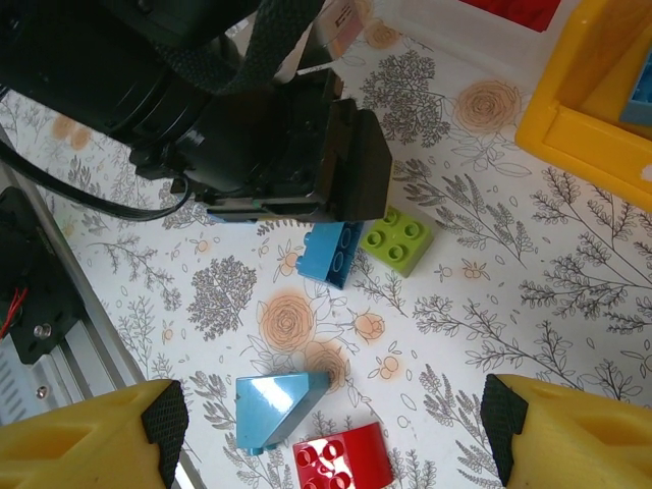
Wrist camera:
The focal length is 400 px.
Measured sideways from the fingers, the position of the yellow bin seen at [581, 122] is twelve centimetres to the right.
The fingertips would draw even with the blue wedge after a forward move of nine centimetres.
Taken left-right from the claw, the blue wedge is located three centimetres to the left.
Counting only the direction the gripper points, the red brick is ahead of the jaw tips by seven centimetres.
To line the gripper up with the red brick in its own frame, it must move twelve centimetres down.
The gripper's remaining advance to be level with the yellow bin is thirteen centimetres.
